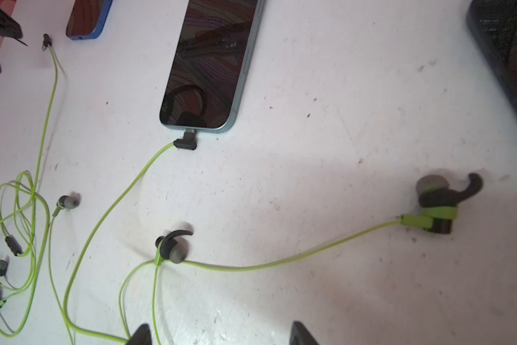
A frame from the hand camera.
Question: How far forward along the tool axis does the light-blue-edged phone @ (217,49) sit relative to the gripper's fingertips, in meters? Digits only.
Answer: 0.163

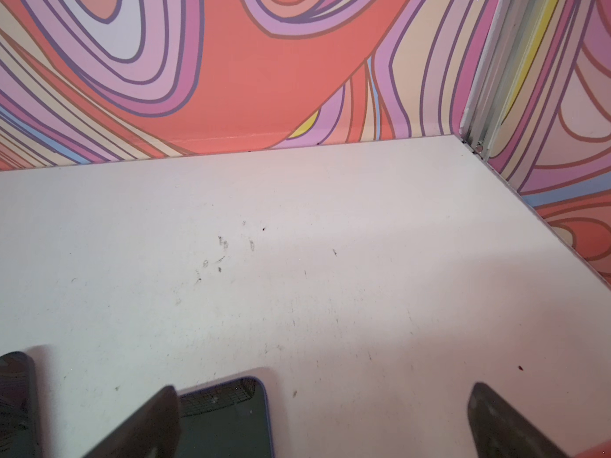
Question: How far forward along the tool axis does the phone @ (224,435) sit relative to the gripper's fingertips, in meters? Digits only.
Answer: 0.032

